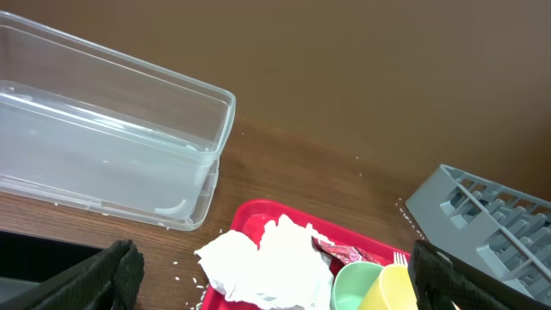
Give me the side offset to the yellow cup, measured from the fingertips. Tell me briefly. Should be 111 mm right.
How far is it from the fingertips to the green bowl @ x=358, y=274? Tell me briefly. 239 mm, roughly.
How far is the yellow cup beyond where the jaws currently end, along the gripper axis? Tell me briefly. Close to 106 mm.
